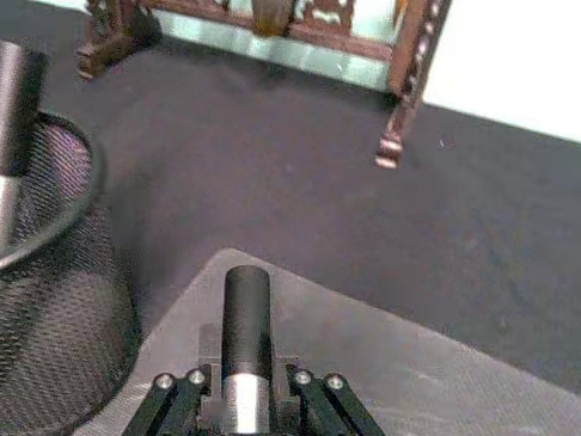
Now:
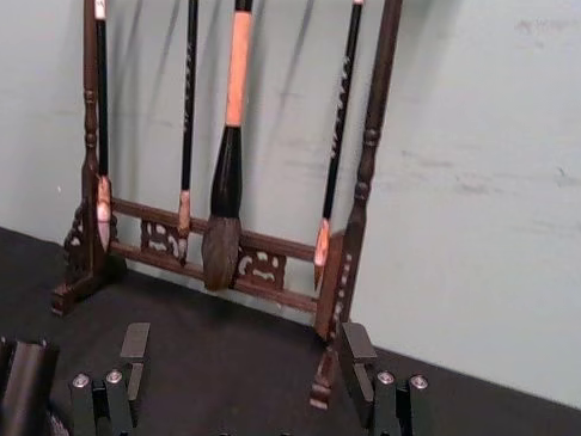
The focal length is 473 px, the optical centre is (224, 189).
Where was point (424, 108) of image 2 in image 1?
out of view
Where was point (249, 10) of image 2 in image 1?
out of view
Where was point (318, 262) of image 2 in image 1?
out of view
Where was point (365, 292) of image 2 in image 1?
[451, 41]
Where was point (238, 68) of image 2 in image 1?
out of view
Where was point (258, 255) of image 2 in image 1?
out of view
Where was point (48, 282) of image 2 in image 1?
[74, 48]
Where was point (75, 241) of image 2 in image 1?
out of view
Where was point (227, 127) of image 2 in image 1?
out of view
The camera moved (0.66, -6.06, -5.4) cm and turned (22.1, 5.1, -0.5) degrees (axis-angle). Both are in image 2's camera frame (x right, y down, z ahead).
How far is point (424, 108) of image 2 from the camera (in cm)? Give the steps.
Match in image 1: out of view, so can't triangulate
Estimated depth ≈ 35.9 cm
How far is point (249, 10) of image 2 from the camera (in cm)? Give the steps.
Match in image 1: out of view, so can't triangulate
Estimated depth ≈ 33.2 cm
